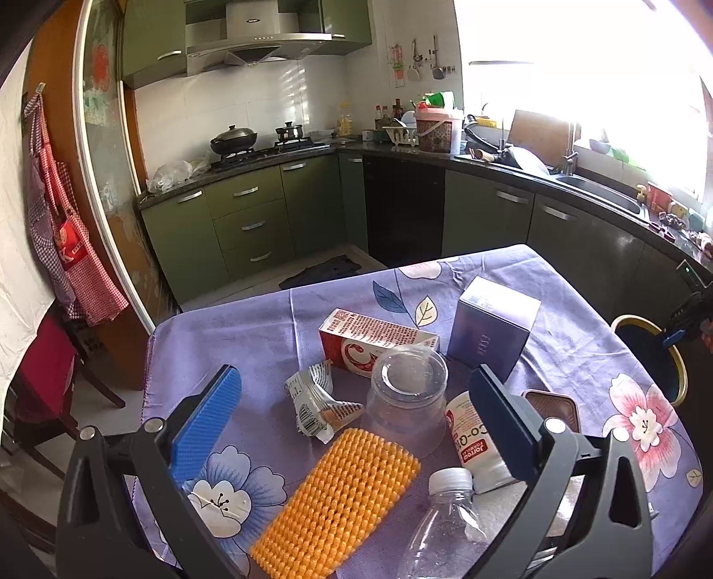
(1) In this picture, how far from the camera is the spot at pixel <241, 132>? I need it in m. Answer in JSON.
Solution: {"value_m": 1.4}
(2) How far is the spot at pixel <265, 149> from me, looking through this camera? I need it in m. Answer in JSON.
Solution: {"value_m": 1.7}
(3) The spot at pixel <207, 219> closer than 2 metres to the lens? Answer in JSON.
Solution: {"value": true}
